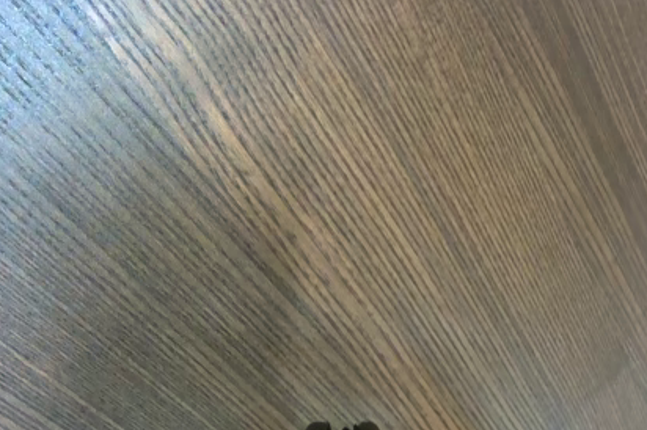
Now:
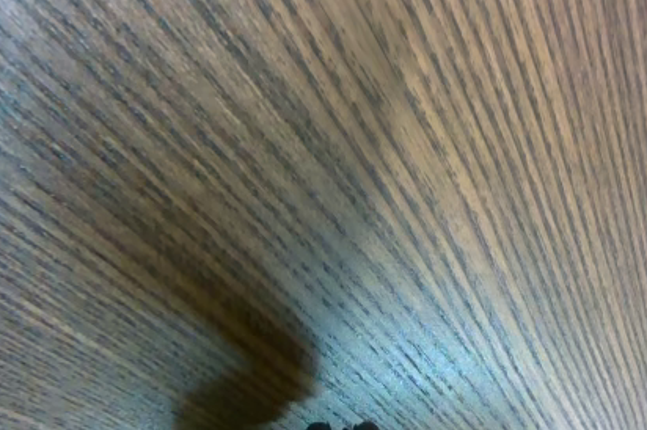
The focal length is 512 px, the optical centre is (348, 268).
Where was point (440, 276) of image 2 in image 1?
[372, 371]
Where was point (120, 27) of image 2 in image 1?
[215, 264]
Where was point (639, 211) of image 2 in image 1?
[494, 328]
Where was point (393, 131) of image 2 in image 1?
[337, 296]
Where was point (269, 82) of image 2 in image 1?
[276, 279]
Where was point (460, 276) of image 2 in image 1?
[384, 371]
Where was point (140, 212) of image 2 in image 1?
[217, 341]
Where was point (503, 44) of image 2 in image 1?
[389, 251]
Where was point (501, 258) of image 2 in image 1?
[408, 359]
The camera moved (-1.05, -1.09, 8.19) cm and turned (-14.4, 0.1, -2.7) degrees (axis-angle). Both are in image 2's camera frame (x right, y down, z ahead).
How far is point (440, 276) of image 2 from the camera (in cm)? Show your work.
Same point in image 1: (372, 371)
Lens distortion: small
With the camera's turn undone = (372, 371) rotated by (14.4, -0.1, 2.7) degrees = (369, 242)
Shift in x = 369 − 440 = -71 px
Pixels from centre = 369 − 348 = 21 px
Depth = (focal length × move right − pixels from centre × move ahead) / shift = (512 × (-1.05) − 21 × 8.19) / (-71) = (-537.6 − 171.99) / (-71) = -709.59 / (-71) = 10.0 cm
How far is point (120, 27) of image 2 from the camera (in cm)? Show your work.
Same point in image 1: (215, 264)
Lens distortion: small
With the camera's turn undone = (215, 264) rotated by (14.4, -0.1, 2.7) degrees = (213, 126)
Shift in y = 126 − 27 = 99 px
Pixels from centre = 126 − 268 = -142 px
Depth = (focal length × move down − pixels from centre × move ahead) / shift = (512 × (-1.09) − (-142) × 8.19) / 99 = (-558.08 − (-1162.98)) / 99 = 604.9 / 99 = 6.1 cm
